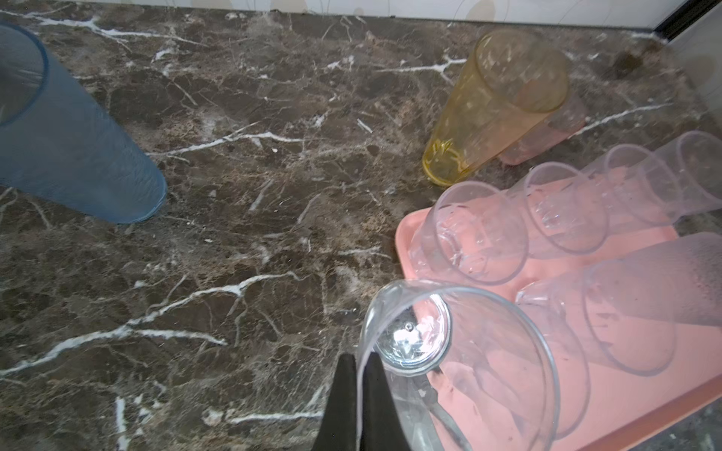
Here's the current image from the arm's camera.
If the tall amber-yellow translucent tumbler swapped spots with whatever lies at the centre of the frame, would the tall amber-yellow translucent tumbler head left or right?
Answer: left
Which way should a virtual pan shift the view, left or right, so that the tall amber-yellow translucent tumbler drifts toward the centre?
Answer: right
